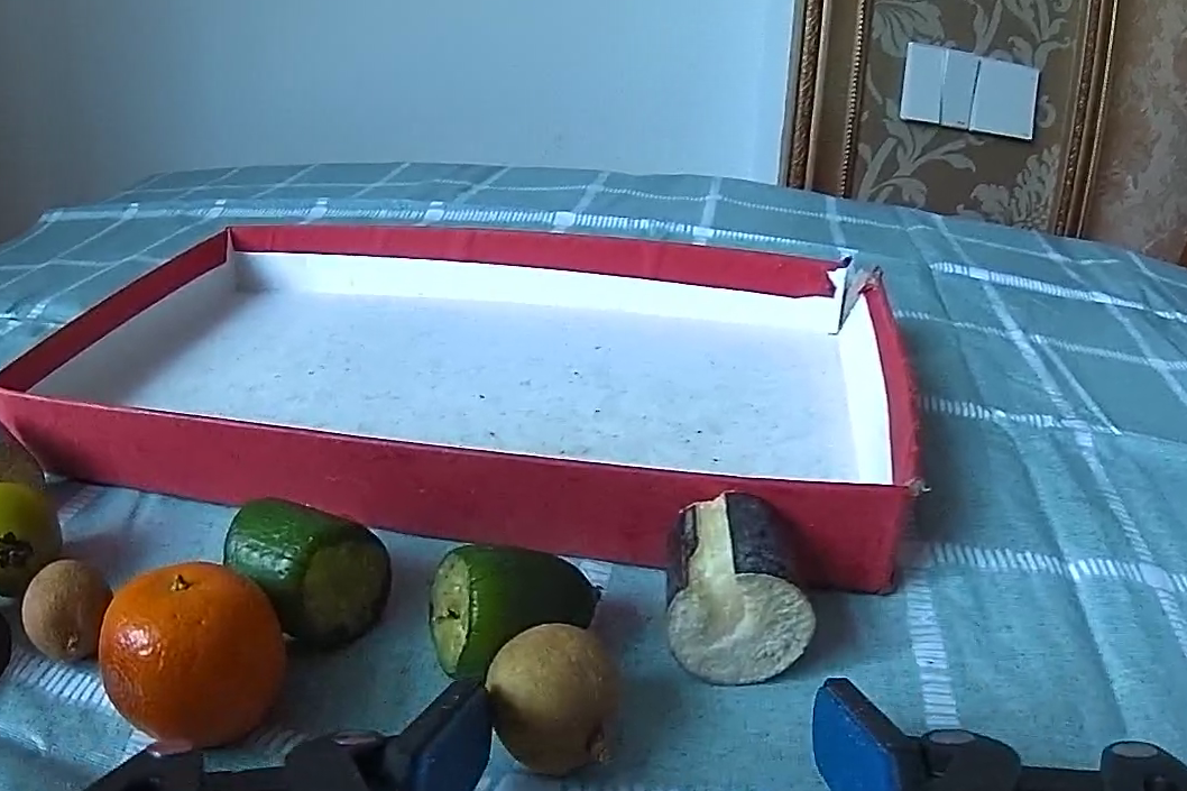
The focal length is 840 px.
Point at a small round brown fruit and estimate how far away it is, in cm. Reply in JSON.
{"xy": [551, 681], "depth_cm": 15.9}
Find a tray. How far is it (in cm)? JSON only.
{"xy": [551, 393], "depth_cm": 31.2}
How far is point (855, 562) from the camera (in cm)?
22.1
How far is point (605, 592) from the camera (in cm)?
22.3
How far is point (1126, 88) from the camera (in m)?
0.877
